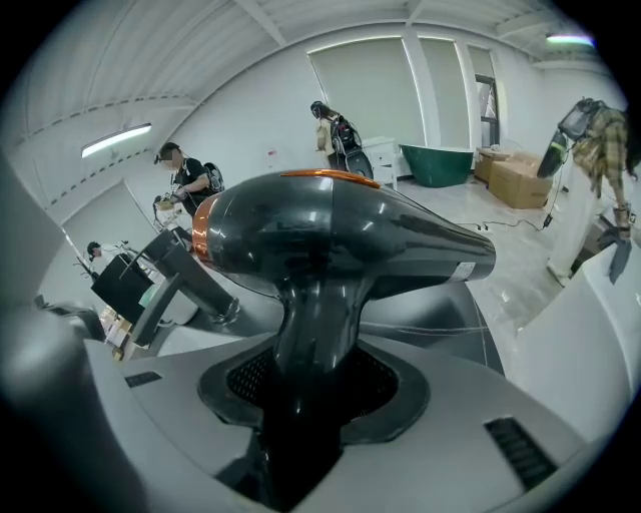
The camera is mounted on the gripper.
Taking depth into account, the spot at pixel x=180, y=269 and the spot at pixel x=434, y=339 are 360 millimeters apart.
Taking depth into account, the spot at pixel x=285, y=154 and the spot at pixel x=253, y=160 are 638 millimeters apart.
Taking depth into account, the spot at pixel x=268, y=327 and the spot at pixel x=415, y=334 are 212 millimeters apart.
